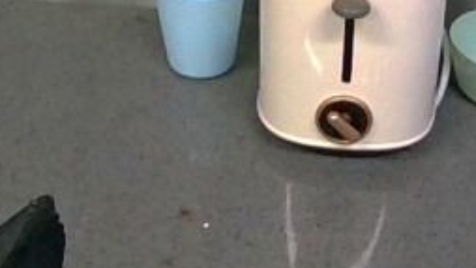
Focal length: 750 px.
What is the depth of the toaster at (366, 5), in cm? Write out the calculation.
True size ≈ 12.3 cm
Endpoints: (259, 4), (445, 7)
Size in pixels = √((445 − 259)² + (7 − 4)²) = 186 px
Depth = focal length × true size ÷ size in pixels = 750 × 12.3 ÷ 186 = 49.6 cm
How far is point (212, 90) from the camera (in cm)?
63.3
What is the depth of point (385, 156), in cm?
56.2
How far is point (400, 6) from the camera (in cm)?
47.6
